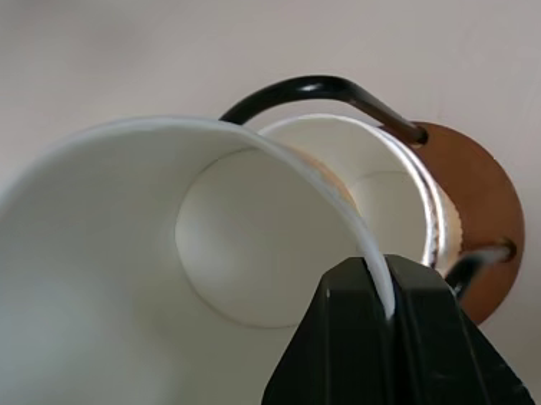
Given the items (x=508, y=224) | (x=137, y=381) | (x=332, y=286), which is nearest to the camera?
(x=332, y=286)

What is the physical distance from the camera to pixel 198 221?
0.151 meters

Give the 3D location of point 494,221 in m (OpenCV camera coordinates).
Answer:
(0.101, 0.009, 0.248)

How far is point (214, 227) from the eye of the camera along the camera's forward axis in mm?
151

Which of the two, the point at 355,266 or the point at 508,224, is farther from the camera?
the point at 508,224

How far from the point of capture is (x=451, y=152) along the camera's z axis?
260mm

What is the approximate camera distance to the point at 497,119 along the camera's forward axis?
26.3 centimetres

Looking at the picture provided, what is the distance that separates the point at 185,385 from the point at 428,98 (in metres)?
0.197

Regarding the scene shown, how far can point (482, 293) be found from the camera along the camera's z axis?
24.8cm

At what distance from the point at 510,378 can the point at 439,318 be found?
11 mm

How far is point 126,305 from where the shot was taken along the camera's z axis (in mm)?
133

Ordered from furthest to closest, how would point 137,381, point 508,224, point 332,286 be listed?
1. point 508,224
2. point 137,381
3. point 332,286

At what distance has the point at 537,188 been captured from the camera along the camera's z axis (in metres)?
0.256

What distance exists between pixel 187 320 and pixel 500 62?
7.81 inches

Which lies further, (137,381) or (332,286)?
(137,381)

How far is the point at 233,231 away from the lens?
0.150 m

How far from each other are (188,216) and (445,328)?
94mm

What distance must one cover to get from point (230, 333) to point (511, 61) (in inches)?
7.58

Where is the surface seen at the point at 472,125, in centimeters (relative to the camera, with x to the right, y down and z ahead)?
(9.7, -3.7, 26.7)

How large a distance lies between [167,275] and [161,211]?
1.8cm

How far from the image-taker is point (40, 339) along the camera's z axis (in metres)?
0.102

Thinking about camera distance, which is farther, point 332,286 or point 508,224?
point 508,224

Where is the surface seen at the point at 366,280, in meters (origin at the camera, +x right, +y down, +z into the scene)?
(0.014, 0.011, 0.078)
